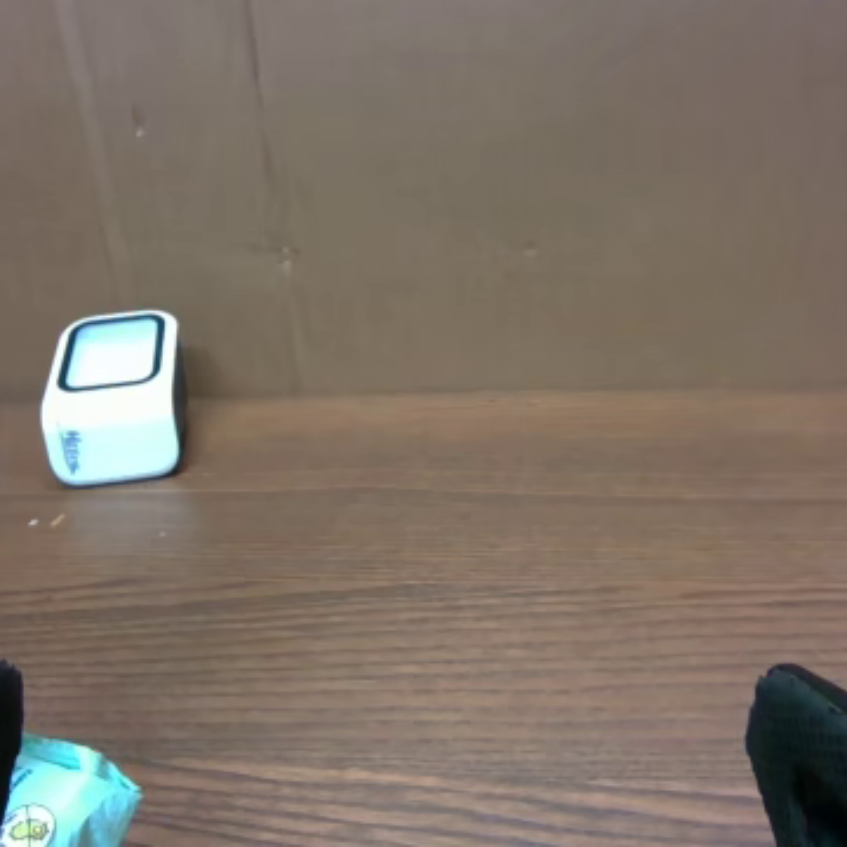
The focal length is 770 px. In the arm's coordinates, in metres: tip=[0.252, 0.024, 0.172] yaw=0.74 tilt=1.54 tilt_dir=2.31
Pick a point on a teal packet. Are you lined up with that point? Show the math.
Teal packet: at (74, 798)
Going straight down, the gripper lands: below the image
Gap right in the image: about -0.080 m
Gap up in the image: about 0.050 m
Image right, in the arm's axes = (cos(yaw), sin(yaw)) = (cos(0.74), sin(0.74)) = (0.738, 0.674)
Image up, in the arm's axes = (-sin(yaw), cos(yaw)) = (-0.674, 0.738)
Move = gap right * image right + gap up * image up = -0.080 * (0.738, 0.674) + 0.050 * (-0.674, 0.738) = (-0.093, -0.017) m
New position = tip + move = (0.252, 0.024) + (-0.093, -0.017) = (0.159, 0.007) m
Distance to move = sqrt((-0.093)^2 + (-0.017)^2) = 0.095 m
Lined up (within 0.02 m)? 0.095 >= 0.02, so no
